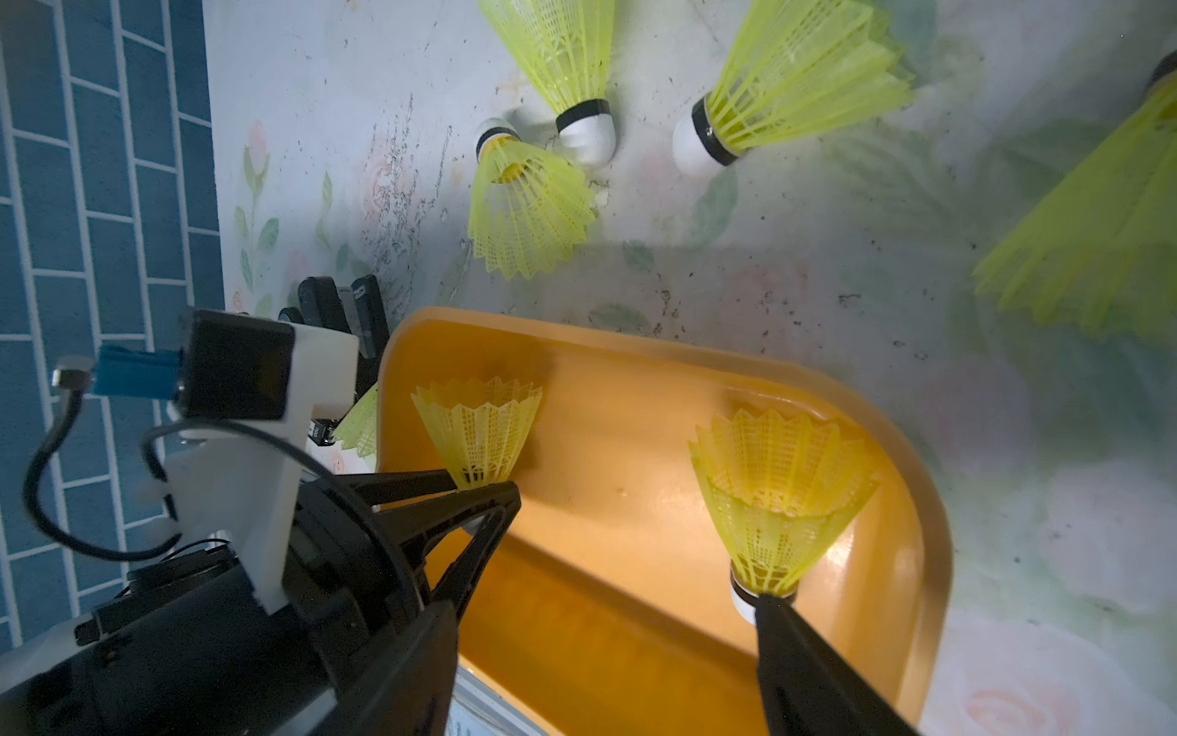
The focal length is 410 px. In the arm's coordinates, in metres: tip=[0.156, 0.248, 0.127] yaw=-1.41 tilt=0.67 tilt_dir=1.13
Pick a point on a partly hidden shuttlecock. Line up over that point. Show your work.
Partly hidden shuttlecock: pixel (533, 213)
Going straight down, the gripper lands at: (703, 500)
Offset right in the image: about -0.094 m
Offset up in the image: about 0.115 m
Image right, in the arm's axes = (cos(yaw), sin(yaw)) = (cos(-1.41), sin(-1.41)) = (0.160, -0.987)
Image up, in the arm's axes = (-sin(yaw), cos(yaw)) = (0.987, 0.160)
Move = offset right * image right + offset up * image up = -0.094 * (0.160, -0.987) + 0.115 * (0.987, 0.160) = (0.098, 0.111) m
Goal = tip + move = (0.156, 0.248) + (0.098, 0.111) = (0.254, 0.359) m
Distance to move = sqrt(0.098^2 + 0.111^2) = 0.148 m
Already lined up (within 0.02 m)? 0.148 >= 0.02, so no
